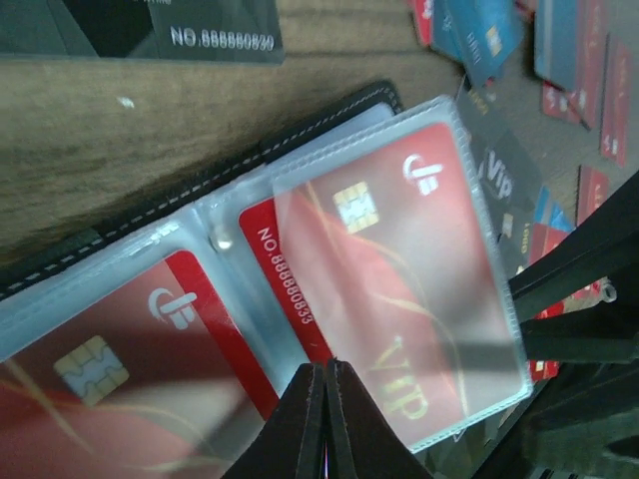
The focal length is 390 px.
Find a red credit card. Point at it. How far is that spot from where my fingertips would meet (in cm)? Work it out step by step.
Where the fingertips would meet: pixel (326, 385), depth ≈ 9.5 cm
Red credit card: pixel (617, 60), depth ≈ 27.9 cm
Ahead = object depth - fingertip depth = 27.9 - 9.5 = 18.4 cm
Right of the fingertips ≈ 21.1 cm
Down from the fingertips ≈ -16.6 cm
Straight-line distance = √(ahead² + right² + down²) = √(18.4² + 21.1² + (-16.6)²) = 32.5 cm
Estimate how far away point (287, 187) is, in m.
0.088
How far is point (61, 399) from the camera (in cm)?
6.7
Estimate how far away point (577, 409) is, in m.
0.080
